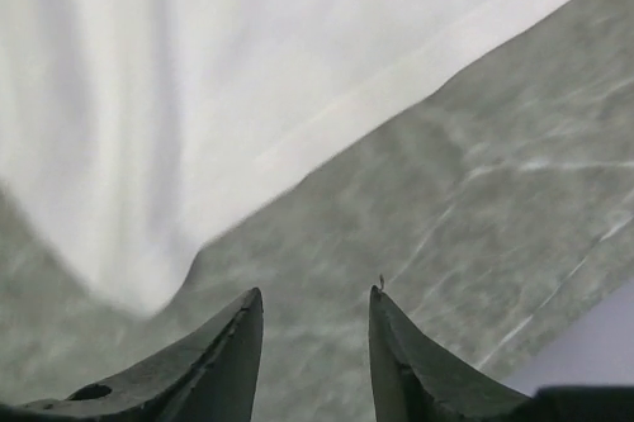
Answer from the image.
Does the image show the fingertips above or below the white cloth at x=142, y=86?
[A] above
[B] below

B

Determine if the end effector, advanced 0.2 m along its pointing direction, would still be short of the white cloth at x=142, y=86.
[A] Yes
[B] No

B

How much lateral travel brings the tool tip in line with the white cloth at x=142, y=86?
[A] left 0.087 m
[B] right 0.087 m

A

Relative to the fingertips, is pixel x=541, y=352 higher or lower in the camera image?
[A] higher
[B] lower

B

